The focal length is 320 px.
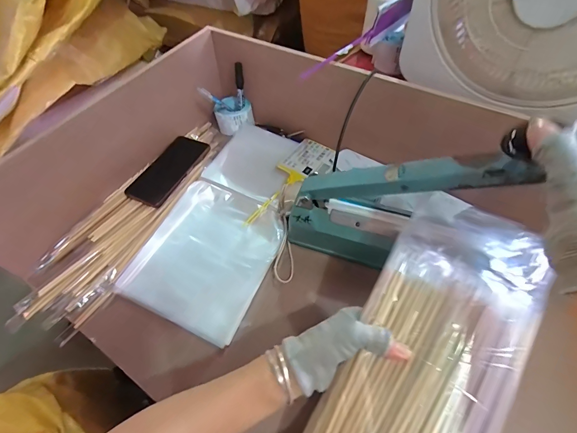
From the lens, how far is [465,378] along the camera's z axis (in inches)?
11.40

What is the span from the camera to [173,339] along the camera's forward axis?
43.4 cm

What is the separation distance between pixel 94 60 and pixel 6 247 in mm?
602

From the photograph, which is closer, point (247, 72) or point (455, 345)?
point (455, 345)

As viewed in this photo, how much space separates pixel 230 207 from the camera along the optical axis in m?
0.552

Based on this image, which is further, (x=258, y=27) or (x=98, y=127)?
(x=258, y=27)

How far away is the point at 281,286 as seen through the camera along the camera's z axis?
1.553 feet

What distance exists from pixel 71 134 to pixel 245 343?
0.383 meters

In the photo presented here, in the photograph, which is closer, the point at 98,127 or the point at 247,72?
the point at 98,127

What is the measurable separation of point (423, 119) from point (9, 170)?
2.191 ft

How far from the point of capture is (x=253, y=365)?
0.327 meters

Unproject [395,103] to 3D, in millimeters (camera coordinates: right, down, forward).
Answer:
(202, -215, 605)

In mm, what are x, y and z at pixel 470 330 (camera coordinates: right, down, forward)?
(172, 108, 301)

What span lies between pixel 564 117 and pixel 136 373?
66.8 centimetres

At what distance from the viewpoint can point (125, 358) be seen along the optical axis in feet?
1.438

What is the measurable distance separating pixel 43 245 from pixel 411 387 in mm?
594

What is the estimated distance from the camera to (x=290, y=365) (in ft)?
1.035

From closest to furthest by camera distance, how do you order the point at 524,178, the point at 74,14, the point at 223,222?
the point at 524,178 < the point at 223,222 < the point at 74,14

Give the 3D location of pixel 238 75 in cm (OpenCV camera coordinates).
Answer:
(-9.5, -26.6, 60.4)

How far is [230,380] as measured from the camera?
322 millimetres

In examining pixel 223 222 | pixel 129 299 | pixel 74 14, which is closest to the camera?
pixel 129 299

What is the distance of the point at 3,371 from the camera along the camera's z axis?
0.904 m

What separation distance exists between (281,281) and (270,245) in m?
0.063
